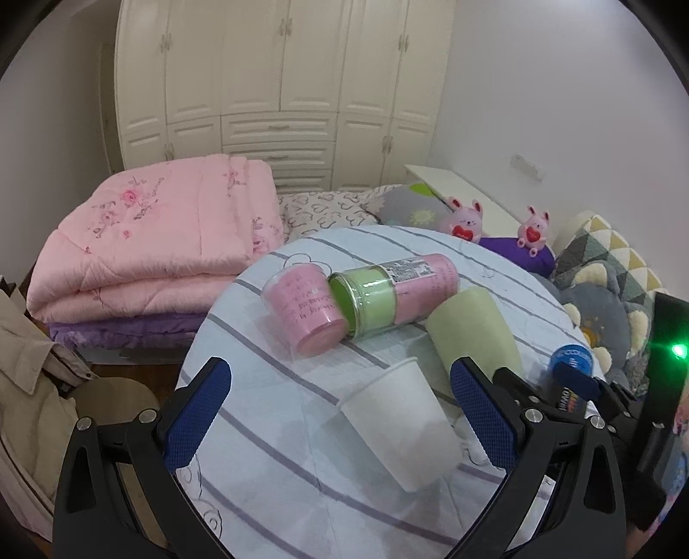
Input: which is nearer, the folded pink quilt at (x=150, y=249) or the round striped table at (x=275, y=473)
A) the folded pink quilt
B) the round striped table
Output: B
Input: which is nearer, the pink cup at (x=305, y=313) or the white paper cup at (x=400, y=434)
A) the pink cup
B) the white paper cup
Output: B
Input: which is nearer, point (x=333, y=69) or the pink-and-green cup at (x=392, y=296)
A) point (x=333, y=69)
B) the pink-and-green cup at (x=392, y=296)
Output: B
